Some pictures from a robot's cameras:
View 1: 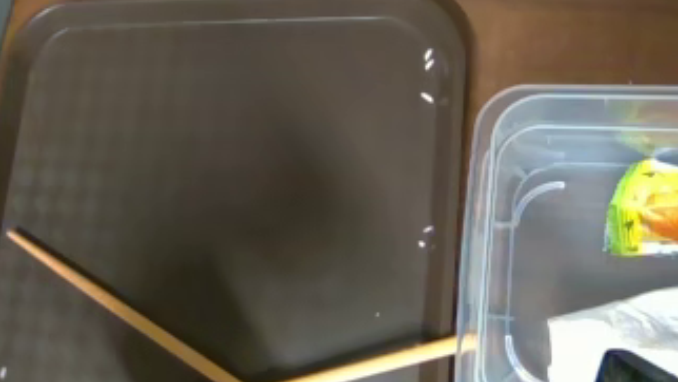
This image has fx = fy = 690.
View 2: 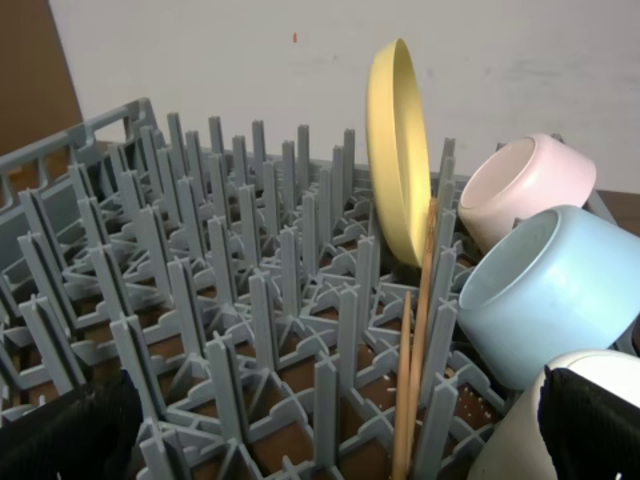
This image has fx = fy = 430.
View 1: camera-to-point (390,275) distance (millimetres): 365
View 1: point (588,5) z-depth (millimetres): 371
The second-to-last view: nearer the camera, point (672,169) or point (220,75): point (672,169)
